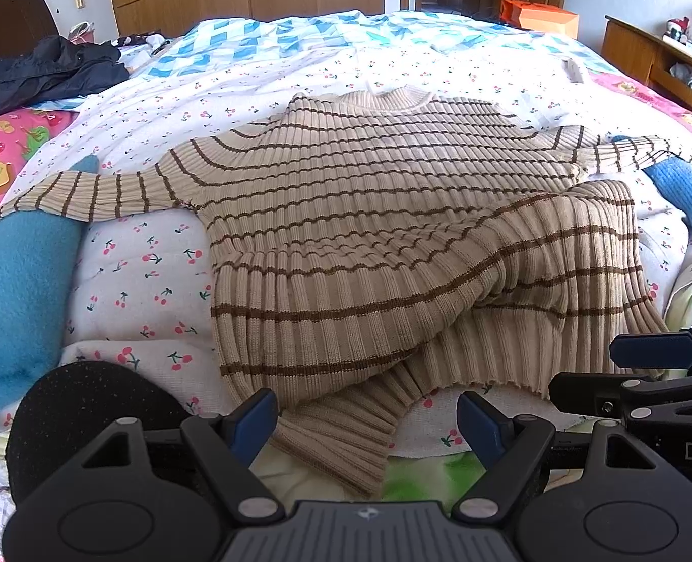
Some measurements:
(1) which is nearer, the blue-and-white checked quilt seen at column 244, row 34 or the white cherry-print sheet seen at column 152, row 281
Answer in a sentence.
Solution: Of the blue-and-white checked quilt seen at column 244, row 34 and the white cherry-print sheet seen at column 152, row 281, the one in front from the camera's view is the white cherry-print sheet.
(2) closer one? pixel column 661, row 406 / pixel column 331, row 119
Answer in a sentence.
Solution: Between pixel column 661, row 406 and pixel column 331, row 119, the one that comes first in depth is pixel column 661, row 406.
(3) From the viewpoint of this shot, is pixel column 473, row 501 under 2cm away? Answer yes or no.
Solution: No
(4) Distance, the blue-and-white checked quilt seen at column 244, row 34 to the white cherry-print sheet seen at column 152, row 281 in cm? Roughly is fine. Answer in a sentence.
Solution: The direct distance between the blue-and-white checked quilt seen at column 244, row 34 and the white cherry-print sheet seen at column 152, row 281 works out to 102cm.
